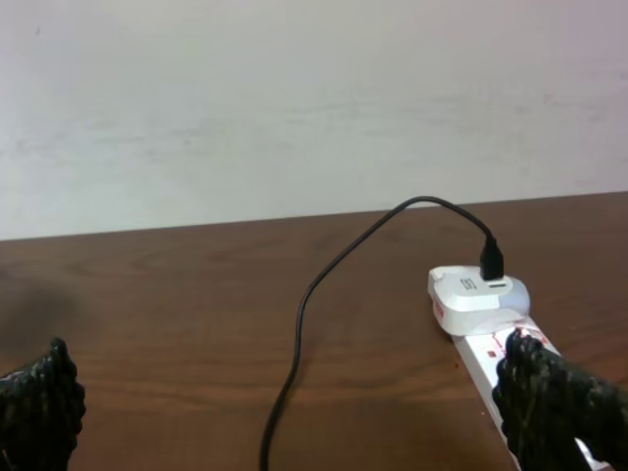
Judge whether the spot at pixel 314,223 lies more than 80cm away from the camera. no
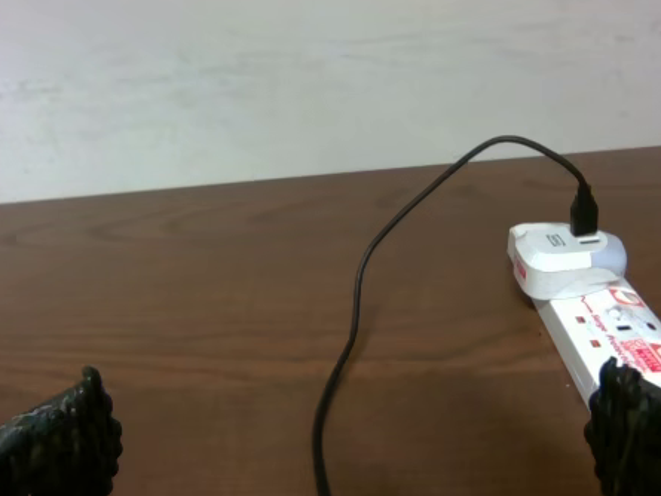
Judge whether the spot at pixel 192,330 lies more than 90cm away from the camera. no
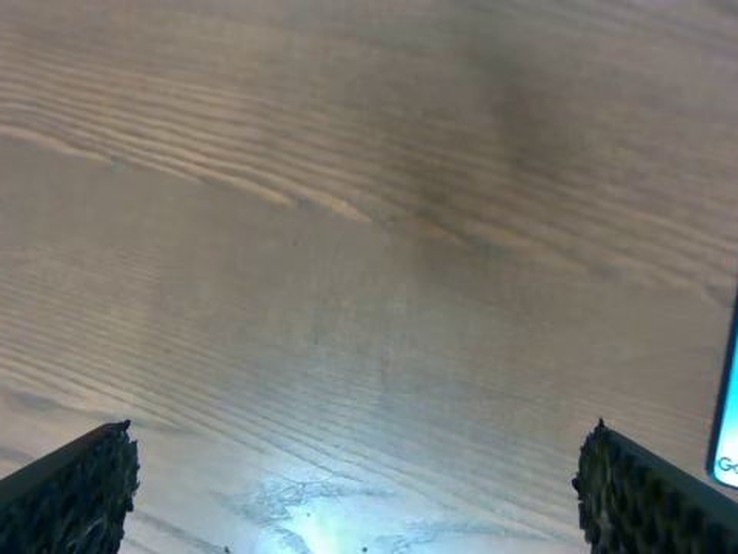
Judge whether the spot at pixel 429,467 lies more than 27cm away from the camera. yes
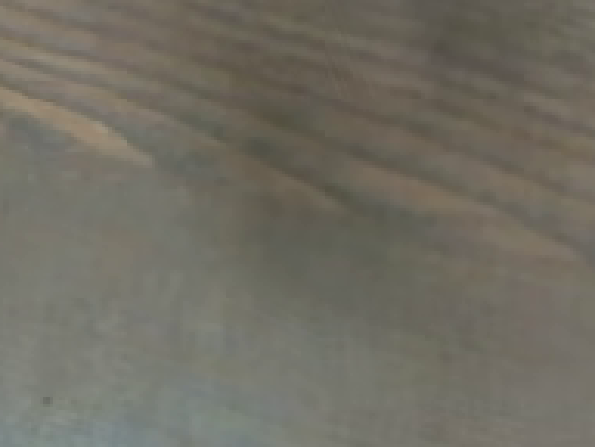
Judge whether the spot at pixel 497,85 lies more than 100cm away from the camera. no
